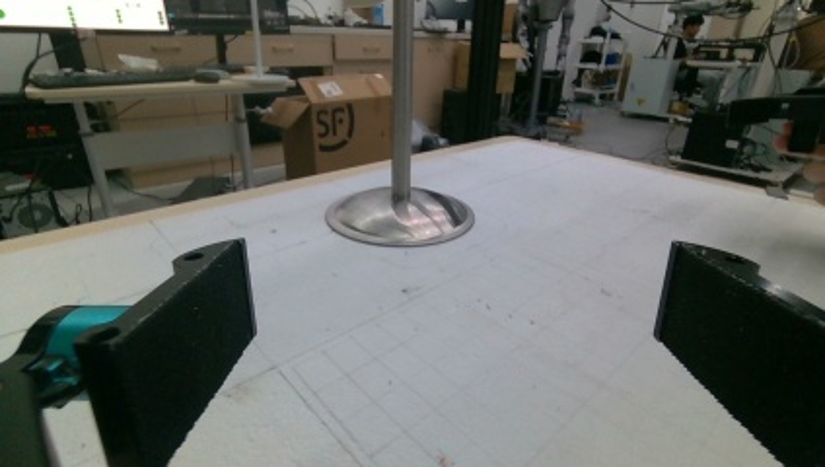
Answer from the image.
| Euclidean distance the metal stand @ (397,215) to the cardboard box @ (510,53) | 127 inches |
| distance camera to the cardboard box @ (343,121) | 79 inches |
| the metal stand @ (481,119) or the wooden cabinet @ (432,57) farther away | the wooden cabinet |
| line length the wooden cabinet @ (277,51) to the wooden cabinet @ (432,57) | 50 inches |
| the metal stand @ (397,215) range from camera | 16 inches |
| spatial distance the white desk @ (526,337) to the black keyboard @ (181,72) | 67 inches |
